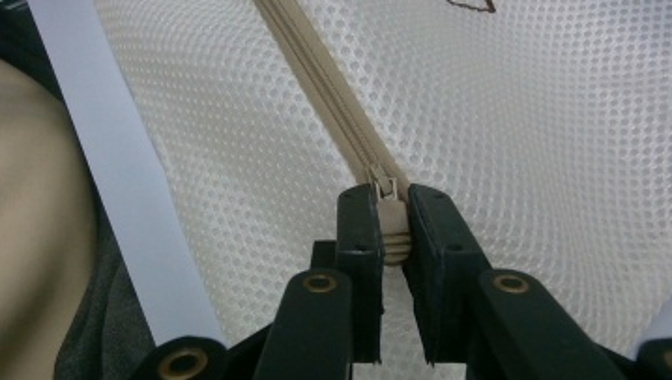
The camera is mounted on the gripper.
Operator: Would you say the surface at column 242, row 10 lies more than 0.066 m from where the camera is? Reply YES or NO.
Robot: YES
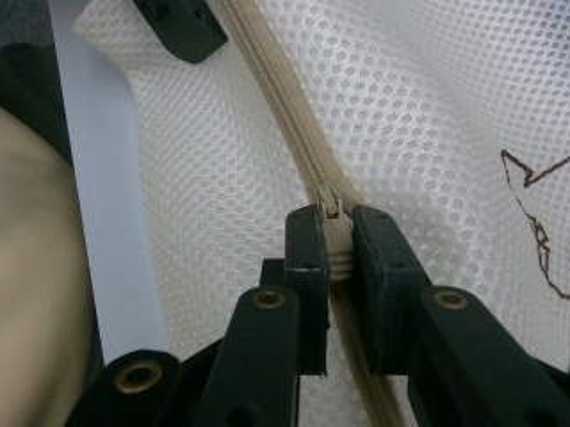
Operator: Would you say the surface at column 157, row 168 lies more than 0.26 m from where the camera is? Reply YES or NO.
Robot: NO
